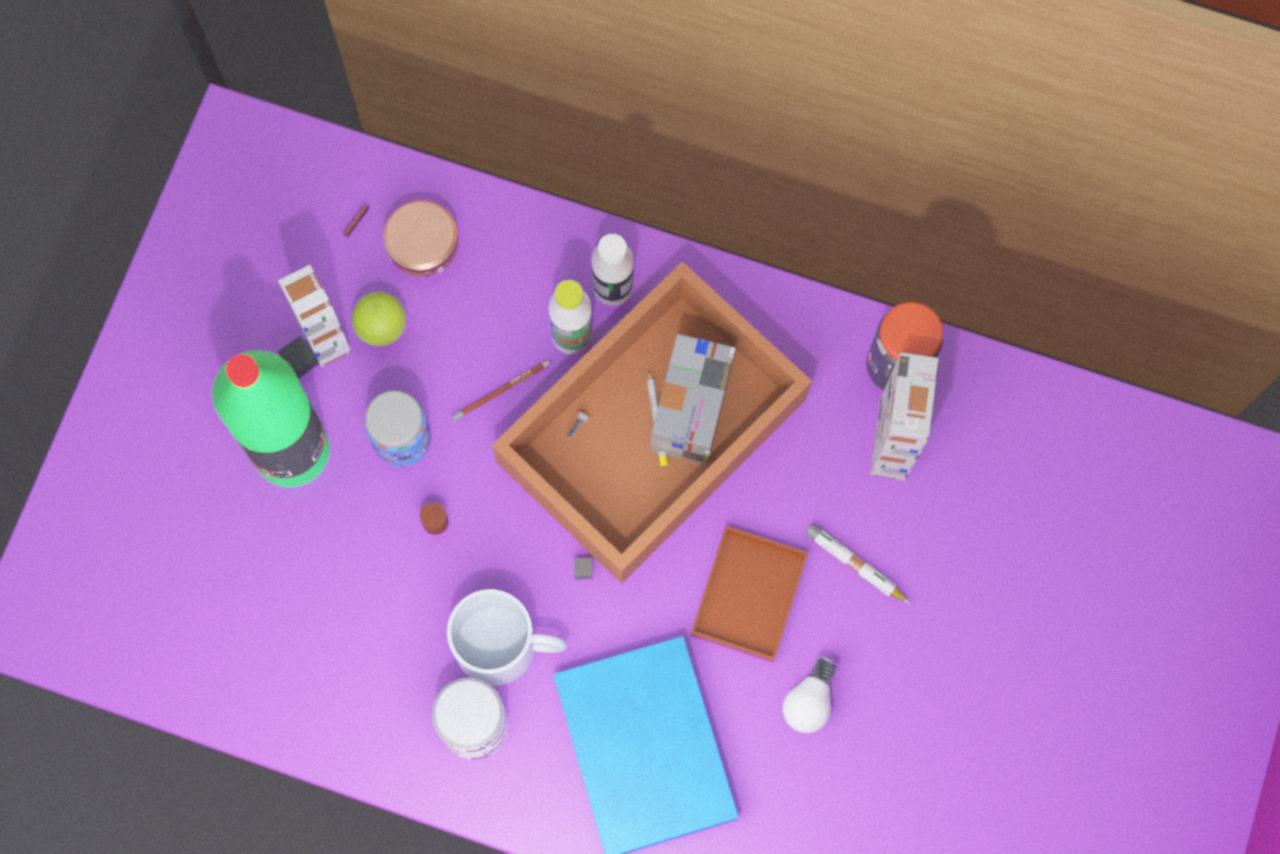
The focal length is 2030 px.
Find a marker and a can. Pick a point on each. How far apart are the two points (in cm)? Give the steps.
Marker: at (854, 562), depth ≈ 225.1 cm
Can: at (421, 238), depth ≈ 232.7 cm
Offset in the image plane ≈ 61.1 cm
Depth offset = 232.7 - 225.1 = 7.6 cm
Total distance = √(offset in the image plane² + depth offset²) = √(61.1² + 7.6²) = 61.6 cm
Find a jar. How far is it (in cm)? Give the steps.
Position in the image: (397, 428)
Edges: (371, 440), (425, 416)
Size in pixels = √((425 - 371)² + (440 - 416)²) = 59 px
True size ≈ 6.4 cm
Distance from the camera = focal length × true size / size in pixels = 2030 × 6.4 / 59 = 220.2 cm
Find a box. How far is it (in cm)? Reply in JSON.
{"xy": [315, 315], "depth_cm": 216.9}
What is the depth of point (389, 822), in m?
2.922
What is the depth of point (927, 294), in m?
3.052
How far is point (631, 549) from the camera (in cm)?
219.2
